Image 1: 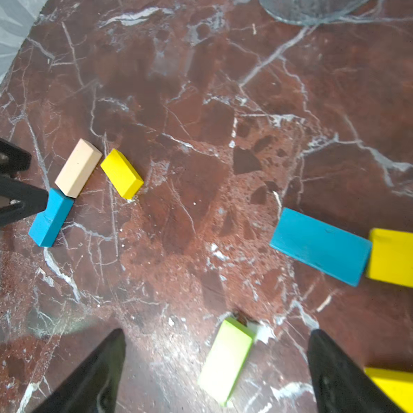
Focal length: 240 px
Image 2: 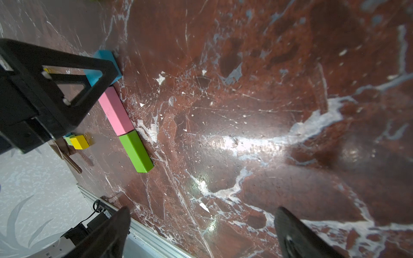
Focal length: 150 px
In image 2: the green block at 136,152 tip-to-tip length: 6.0 cm
